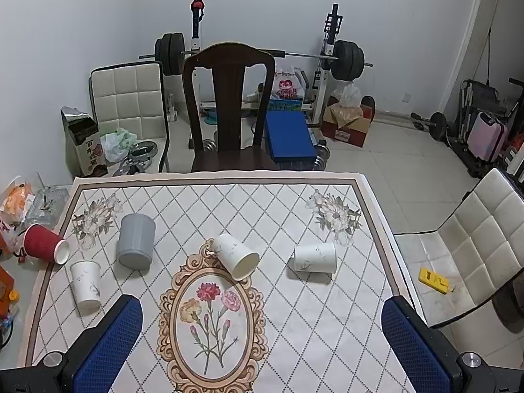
In a mirror-image copy of the picture, is the red cup near 41,244 farther right than the white paper cup near 239,259? -> Yes
Dragging the mouse pointer from the white paper cup near 239,259 to the red cup near 41,244 in this image, which way would it move, right or left? -> Left
